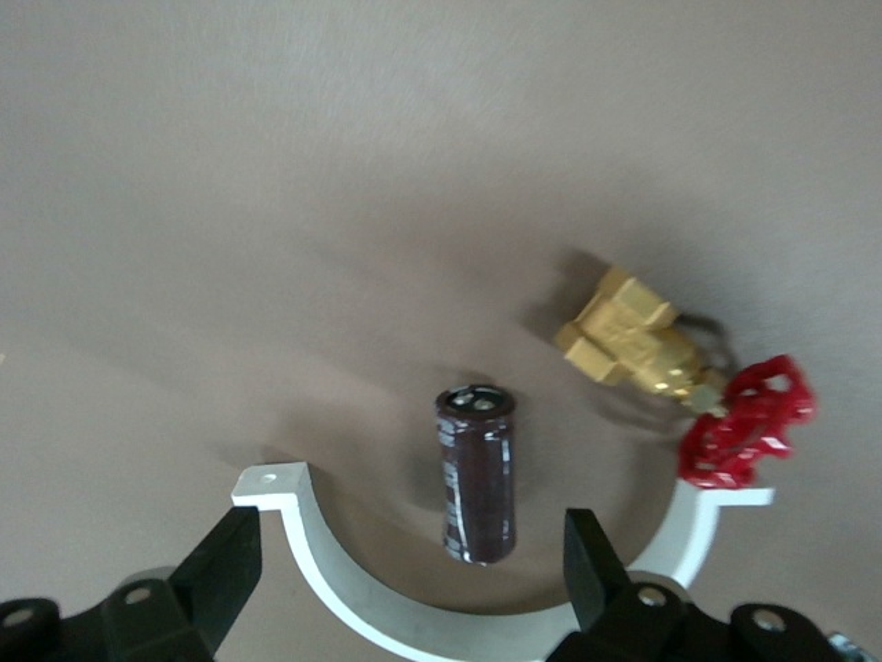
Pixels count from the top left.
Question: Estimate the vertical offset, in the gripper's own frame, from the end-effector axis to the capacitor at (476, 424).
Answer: up: 30 millimetres

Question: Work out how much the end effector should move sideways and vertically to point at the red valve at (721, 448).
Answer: right: 97 millimetres, up: 27 millimetres

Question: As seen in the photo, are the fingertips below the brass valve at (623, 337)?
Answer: yes

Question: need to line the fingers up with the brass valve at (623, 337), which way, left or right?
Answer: right

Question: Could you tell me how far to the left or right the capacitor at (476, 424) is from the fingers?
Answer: right: 21 millimetres

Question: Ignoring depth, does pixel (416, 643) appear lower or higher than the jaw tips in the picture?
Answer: lower

